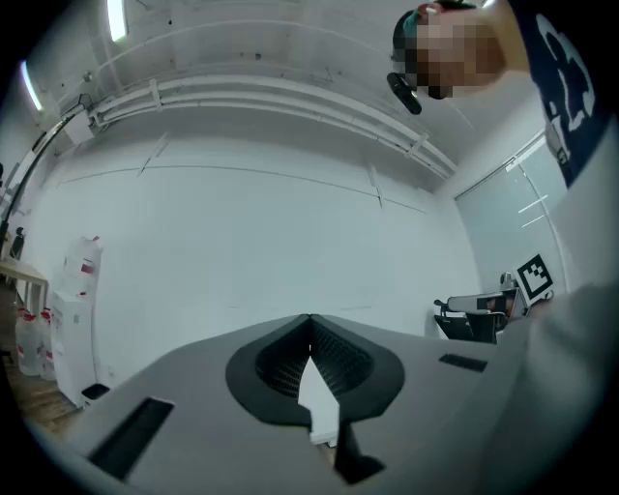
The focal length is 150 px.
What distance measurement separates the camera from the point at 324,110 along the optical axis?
43.69 inches

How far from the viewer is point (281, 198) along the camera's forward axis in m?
1.13

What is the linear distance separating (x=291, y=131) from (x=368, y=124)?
2.906 ft

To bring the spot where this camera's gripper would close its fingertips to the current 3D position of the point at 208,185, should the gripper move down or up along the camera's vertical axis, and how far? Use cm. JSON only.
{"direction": "up", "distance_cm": 54.2}

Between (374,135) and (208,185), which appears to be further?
(374,135)

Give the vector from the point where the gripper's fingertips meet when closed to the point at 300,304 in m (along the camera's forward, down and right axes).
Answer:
(0.778, 0.324, -0.060)

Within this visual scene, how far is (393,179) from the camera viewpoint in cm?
169.2

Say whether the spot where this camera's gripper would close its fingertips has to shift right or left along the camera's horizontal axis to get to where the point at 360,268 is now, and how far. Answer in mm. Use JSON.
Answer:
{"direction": "right", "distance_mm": 392}

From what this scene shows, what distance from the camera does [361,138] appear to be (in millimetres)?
1870

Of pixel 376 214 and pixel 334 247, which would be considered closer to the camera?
pixel 334 247

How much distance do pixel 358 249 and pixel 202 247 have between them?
44.95 inches

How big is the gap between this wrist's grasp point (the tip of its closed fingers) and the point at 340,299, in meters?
0.94

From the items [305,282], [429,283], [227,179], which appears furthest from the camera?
[429,283]

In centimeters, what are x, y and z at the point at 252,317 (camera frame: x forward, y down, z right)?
(78.9, 43.6, -33.2)

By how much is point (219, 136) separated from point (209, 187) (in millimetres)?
755

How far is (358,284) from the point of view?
3.391ft

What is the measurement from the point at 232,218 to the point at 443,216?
2791mm

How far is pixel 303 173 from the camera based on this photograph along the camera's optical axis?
1279 millimetres

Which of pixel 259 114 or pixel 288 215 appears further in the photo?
pixel 259 114

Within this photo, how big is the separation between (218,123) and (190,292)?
1.90 metres

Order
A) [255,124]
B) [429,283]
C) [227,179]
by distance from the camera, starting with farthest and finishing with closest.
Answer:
[255,124]
[429,283]
[227,179]

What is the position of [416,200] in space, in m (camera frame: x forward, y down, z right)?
(1.679, -0.605, 1.467)

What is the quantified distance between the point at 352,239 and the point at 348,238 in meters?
0.04

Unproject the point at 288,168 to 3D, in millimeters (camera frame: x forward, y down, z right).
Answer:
(1259, -710, -184)

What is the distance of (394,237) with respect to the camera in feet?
4.27

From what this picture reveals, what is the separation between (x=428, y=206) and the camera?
1.74m

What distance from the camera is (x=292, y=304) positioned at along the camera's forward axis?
87.7 centimetres
